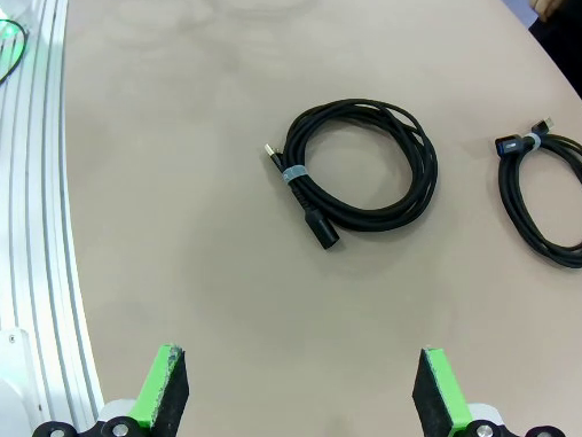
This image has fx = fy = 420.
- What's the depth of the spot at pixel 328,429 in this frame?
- 11.0 inches
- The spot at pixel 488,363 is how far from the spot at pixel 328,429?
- 5.6 inches
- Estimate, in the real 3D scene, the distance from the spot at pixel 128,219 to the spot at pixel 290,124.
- 6.7 inches
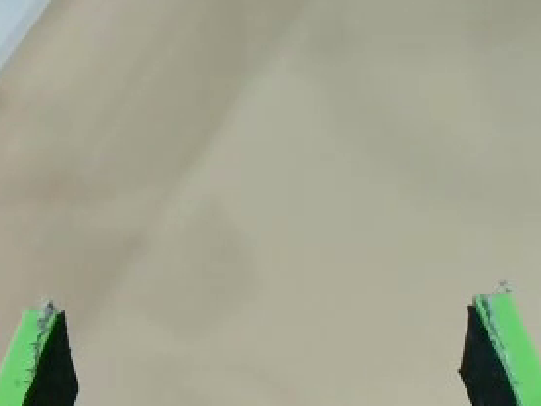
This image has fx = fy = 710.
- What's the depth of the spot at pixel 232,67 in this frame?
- 13.3 inches
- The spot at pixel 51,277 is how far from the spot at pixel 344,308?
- 5.4 inches
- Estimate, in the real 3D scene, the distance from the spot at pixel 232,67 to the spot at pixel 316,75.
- 1.6 inches
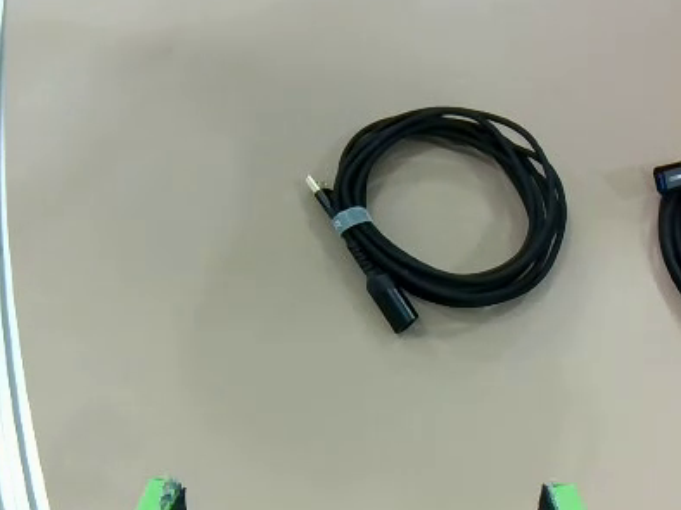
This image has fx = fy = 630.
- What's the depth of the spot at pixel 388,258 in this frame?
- 13.2 inches
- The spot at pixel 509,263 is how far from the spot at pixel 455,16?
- 8.6 inches
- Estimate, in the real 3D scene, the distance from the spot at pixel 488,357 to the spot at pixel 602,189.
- 5.7 inches
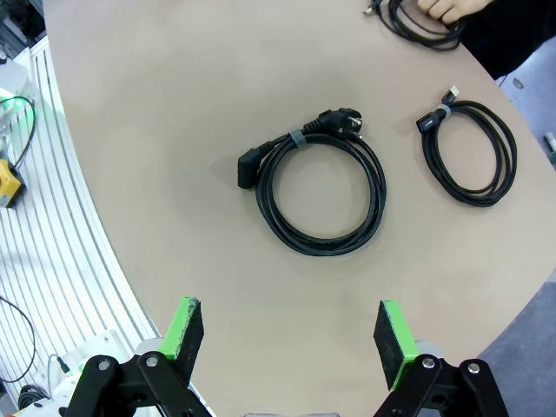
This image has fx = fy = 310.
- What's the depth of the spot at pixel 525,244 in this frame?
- 13.4 inches
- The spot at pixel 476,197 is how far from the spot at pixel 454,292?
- 4.8 inches
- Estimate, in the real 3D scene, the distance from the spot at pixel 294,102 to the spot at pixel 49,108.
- 23.6 inches
